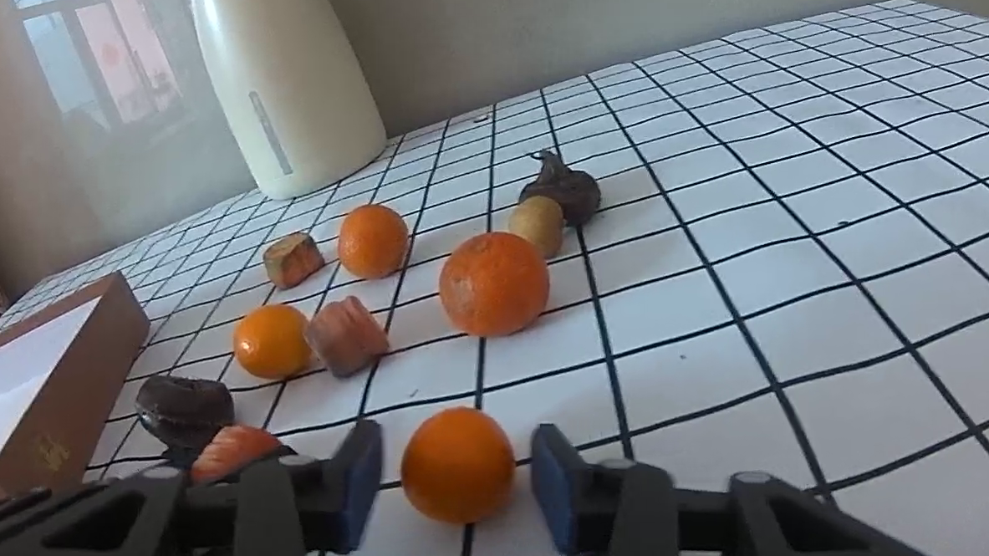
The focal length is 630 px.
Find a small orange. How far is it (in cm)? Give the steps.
Location: (456, 471)
Endpoints: (447, 521), (469, 408)
Size in pixels = sqrt((469 - 447)**2 + (521 - 408)**2) = 115 px
Real size ~ 3.0 cm
Distance from the camera = focal length * real size / size in pixels = 630 * 3.0 / 115 = 16.4 cm
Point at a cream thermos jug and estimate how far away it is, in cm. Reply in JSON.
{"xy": [285, 70], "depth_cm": 47.9}
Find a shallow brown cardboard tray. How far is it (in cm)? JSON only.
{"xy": [48, 447], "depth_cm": 23.4}
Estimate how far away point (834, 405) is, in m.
0.145
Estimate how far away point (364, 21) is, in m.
0.565
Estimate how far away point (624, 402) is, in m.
0.182
